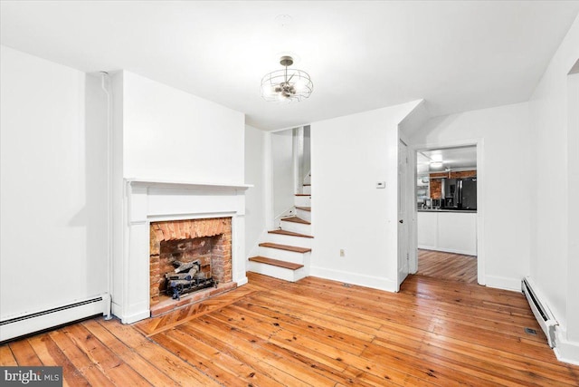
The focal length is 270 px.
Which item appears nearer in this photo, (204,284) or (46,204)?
(46,204)

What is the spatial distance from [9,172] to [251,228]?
300cm

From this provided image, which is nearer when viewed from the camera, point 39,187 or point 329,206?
point 39,187

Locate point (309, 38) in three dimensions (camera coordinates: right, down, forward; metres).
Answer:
(0.16, -1.18, 2.06)

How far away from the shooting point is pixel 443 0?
1.67 m

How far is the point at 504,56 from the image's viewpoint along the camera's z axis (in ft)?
7.68

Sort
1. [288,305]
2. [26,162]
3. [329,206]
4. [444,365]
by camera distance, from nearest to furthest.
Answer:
[444,365]
[26,162]
[288,305]
[329,206]

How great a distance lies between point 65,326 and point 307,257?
292cm

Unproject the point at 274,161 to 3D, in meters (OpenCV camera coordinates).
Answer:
(-0.28, -0.59, 5.01)

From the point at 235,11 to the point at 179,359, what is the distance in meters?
2.49

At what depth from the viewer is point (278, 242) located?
15.5 ft

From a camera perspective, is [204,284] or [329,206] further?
[329,206]

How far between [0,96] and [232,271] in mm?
2835

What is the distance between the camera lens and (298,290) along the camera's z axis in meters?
3.57

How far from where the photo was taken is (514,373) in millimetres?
1860

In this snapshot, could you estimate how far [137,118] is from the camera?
2.68 metres

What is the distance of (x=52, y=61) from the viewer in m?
2.45

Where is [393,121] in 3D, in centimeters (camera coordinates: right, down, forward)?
(137, -95, 356)

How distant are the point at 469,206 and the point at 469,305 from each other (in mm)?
5206

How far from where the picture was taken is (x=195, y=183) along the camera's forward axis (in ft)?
9.62

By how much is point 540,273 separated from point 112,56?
15.3ft

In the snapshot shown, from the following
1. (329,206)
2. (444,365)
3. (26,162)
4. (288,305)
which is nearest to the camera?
(444,365)

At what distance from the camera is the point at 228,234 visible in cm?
361
